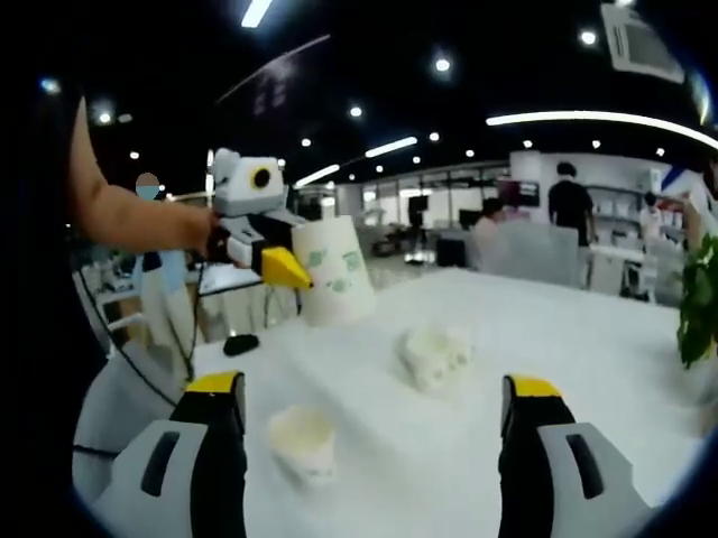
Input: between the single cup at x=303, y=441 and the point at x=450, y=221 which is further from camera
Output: point at x=450, y=221
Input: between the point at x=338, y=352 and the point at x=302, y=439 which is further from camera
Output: point at x=338, y=352
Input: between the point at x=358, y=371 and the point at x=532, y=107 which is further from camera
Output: point at x=532, y=107
